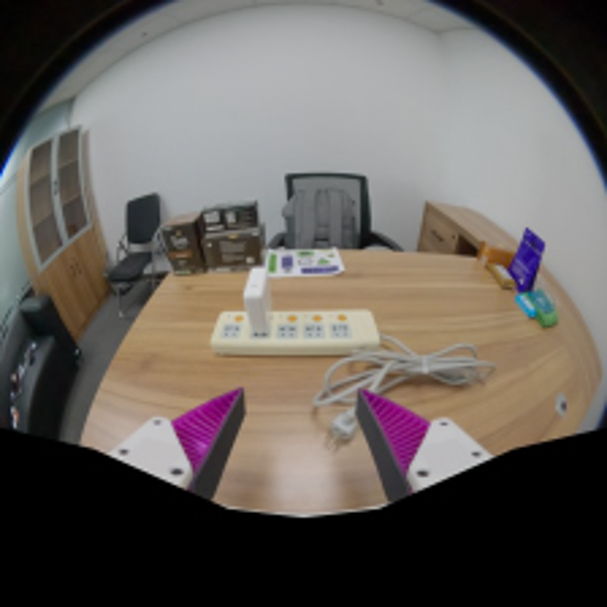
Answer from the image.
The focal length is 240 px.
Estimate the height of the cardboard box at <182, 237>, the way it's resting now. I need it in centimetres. Around 14.6 cm.
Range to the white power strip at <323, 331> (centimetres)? Around 36.4 cm.
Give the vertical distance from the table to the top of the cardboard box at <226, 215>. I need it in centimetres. Around 16.4 cm.
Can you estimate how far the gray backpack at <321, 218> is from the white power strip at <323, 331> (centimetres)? Around 73.1 cm.
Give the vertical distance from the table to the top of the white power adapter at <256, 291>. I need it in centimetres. Around 11.0 cm.
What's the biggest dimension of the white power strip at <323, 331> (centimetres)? Around 26.6 cm.
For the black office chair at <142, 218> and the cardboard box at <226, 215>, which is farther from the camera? The black office chair.
